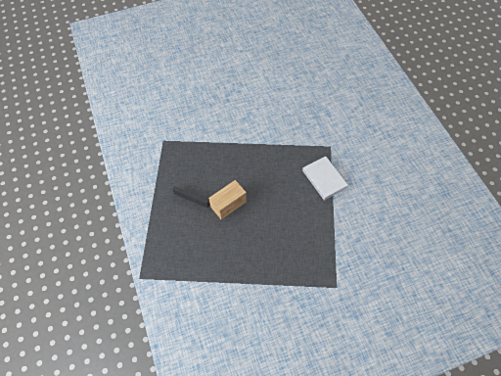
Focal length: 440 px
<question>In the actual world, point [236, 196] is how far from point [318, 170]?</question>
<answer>roughly 0.193 m</answer>
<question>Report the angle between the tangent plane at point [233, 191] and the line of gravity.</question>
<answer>roughly 90°</answer>
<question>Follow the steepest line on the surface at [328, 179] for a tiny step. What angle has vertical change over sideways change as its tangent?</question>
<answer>roughly 0°</answer>
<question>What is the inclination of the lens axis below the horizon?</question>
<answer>roughly 62°</answer>
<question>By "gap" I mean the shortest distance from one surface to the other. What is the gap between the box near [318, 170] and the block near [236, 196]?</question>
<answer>roughly 0.144 m</answer>
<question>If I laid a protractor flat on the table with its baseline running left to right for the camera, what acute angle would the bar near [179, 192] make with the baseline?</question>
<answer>roughly 25°</answer>
